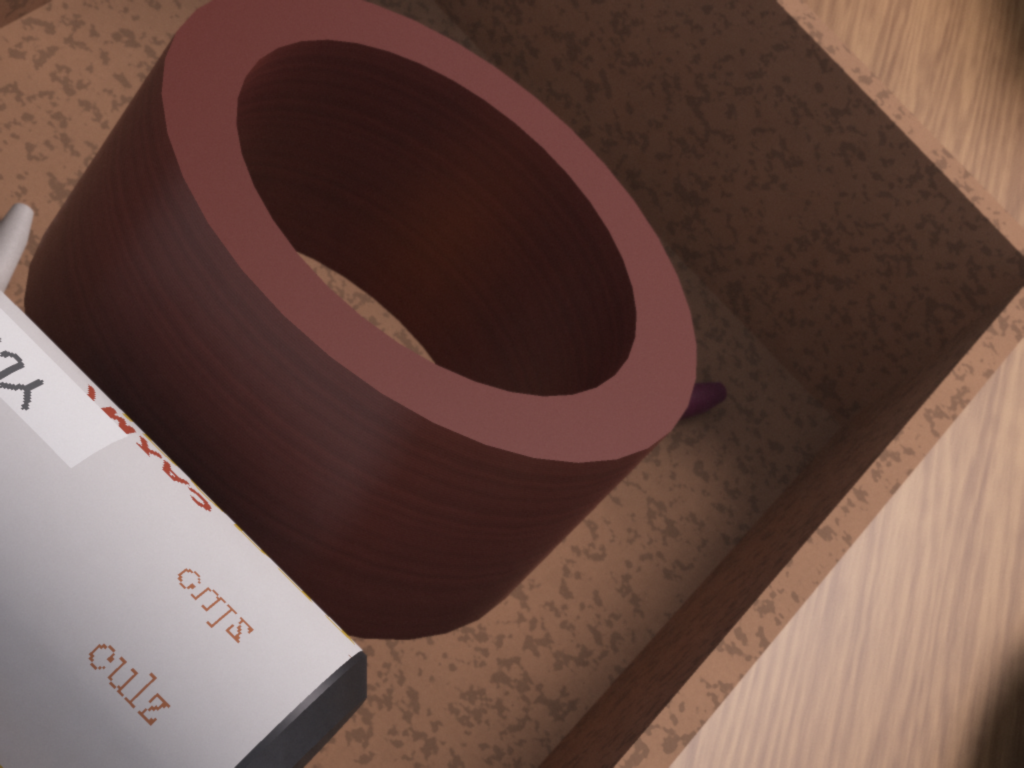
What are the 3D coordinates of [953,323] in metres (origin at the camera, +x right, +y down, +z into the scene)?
(0.098, -0.013, 0.457)

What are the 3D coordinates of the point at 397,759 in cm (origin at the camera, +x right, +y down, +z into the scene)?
(-2.2, 7.1, 39.2)

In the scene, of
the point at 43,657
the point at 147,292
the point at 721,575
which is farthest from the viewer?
the point at 721,575

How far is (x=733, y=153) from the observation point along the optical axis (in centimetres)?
46.8

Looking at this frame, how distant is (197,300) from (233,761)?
0.235ft

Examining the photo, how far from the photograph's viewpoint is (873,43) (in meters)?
0.575

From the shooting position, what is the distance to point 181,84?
31.2cm

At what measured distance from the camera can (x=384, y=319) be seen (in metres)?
0.442

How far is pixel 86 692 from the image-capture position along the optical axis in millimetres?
258

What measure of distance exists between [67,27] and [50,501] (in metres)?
0.201

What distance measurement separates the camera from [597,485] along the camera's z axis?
32.1 centimetres

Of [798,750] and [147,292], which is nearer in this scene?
[147,292]

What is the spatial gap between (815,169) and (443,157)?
118 mm

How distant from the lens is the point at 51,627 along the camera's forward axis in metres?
0.259

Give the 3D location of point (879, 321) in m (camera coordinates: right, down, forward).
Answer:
(0.083, -0.014, 0.468)

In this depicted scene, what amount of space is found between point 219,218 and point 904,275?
20.7cm

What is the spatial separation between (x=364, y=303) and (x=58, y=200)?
0.222 feet

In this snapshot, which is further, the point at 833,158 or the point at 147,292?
the point at 833,158

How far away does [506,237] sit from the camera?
1.222ft

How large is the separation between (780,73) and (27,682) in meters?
0.248

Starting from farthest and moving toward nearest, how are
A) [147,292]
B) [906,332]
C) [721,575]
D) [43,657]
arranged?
[906,332], [721,575], [147,292], [43,657]

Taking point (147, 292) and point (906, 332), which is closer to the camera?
point (147, 292)

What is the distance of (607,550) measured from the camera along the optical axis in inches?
17.32
